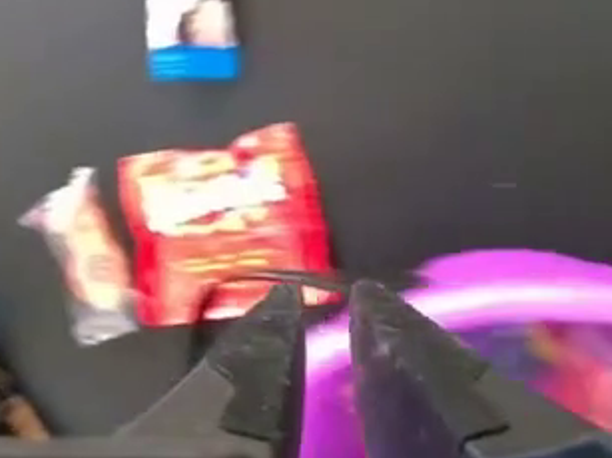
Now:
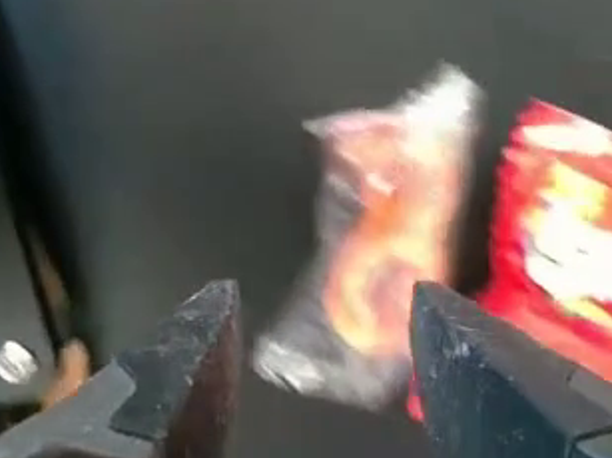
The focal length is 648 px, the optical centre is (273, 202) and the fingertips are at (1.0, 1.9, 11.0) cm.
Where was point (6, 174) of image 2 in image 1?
out of view
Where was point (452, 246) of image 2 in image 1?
[119, 238]
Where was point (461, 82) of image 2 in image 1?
[84, 171]
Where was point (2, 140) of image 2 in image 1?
out of view
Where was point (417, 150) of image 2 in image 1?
[75, 208]
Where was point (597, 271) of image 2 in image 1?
[176, 210]
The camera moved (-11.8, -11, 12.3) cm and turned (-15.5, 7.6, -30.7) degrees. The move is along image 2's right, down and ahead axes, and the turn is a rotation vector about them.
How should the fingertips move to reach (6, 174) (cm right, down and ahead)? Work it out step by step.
Match in image 1: out of view, so can't triangulate
Depth by eye ≈ 14.2 cm
Right of the camera = (x - centre x) * depth / focal length = (6 - 273) * 14.2 / 648 = -5.9 cm
Down from the camera = (y - centre y) * depth / focal length = (174 - 202) * 14.2 / 648 = -0.6 cm
Offset = (right, down, depth) - fingertips = (-5.9, -0.6, 14.2) - (1.0, 1.9, 11.0) = (-6.9, -2.5, 3.2) cm
Would the fingertips close on that exact spot? no
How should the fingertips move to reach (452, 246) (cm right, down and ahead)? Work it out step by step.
Match in image 1: (119, 238)
Lens distortion: small
With the camera's turn undone = (119, 238) rotated by (15.5, -7.6, 30.7) degrees = (72, -49)
Parallax in x = 72 - 452 = -380 px
Pixels from centre = 72 - 273 = -201 px
Depth = (focal length * move right - pixels from centre * move ahead) / parallax = (648 * (-11.8) - (-201) * 12.3) / (-380) = (-7646.4 - (-2472.3)) / (-380) = -5174.1 / (-380) = 13.6 cm
Right of the camera = (x - centre x) * depth / focal length = (452 - 273) * 13.6 / 648 = 3.8 cm
Down from the camera = (y - centre y) * depth / focal length = (246 - 202) * 13.6 / 648 = 0.9 cm
Offset = (right, down, depth) - fingertips = (3.8, 0.9, 13.6) - (1.0, 1.9, 11.0) = (2.8, -1.0, 2.6) cm
Would the fingertips close on that exact spot? no
